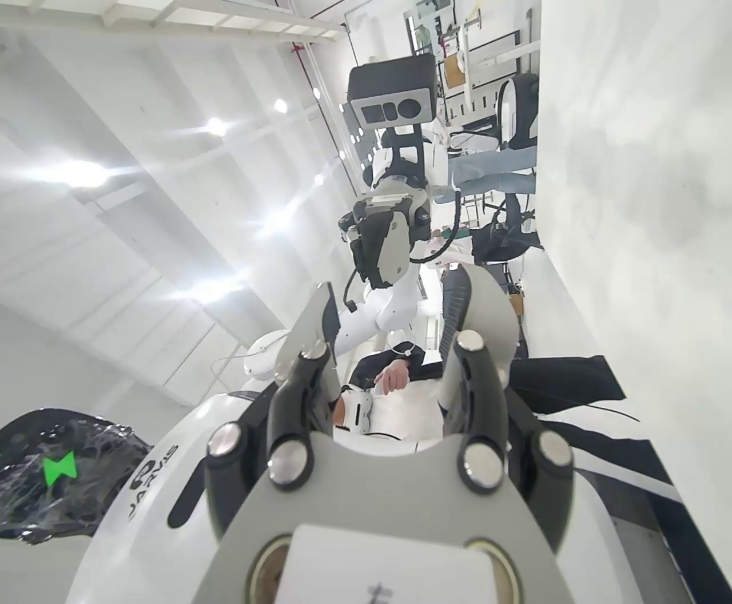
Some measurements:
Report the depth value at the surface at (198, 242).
I'd estimate 373.1 cm.

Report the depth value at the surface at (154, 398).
I'd estimate 346.5 cm.

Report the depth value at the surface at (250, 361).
I'd estimate 52.0 cm.

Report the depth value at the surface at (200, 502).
I'd estimate 30.7 cm.

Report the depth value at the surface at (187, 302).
I'd estimate 378.8 cm.

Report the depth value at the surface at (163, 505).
I'd estimate 29.8 cm.

